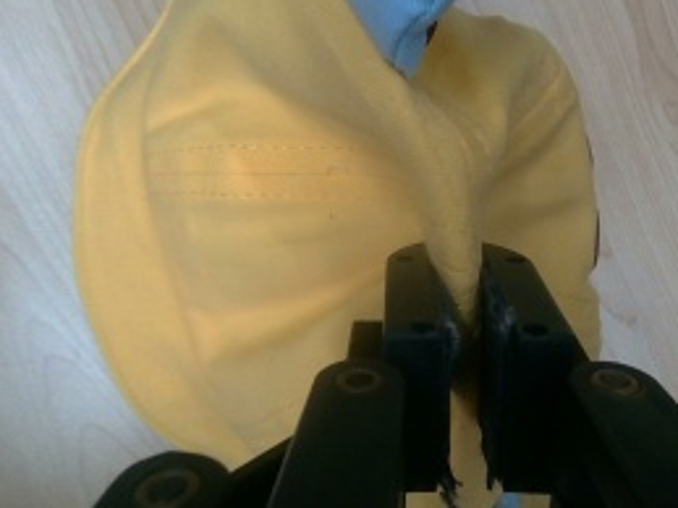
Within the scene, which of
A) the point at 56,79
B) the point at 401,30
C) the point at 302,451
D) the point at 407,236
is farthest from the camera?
the point at 56,79

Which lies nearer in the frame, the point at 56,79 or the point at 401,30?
the point at 401,30

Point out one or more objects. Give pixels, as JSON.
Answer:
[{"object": "yellow hat", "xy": [276, 189]}]

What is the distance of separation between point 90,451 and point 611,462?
0.710 ft

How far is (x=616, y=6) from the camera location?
0.242 meters

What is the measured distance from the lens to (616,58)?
24.2 cm

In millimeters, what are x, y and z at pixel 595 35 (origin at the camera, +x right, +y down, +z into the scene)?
(113, -96, 241)

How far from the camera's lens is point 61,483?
0.226 metres

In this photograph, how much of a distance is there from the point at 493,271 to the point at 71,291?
0.182 metres

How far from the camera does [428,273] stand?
3.73 inches

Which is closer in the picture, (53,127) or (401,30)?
(401,30)

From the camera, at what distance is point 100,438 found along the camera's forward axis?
0.226 m

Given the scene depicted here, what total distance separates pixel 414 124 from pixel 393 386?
1.75 inches

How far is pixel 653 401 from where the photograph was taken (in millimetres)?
63

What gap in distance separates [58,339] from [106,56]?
0.354ft

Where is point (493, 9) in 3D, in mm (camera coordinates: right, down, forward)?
(66, -104, 237)

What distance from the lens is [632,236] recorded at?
0.803 feet

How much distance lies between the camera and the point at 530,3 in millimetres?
238
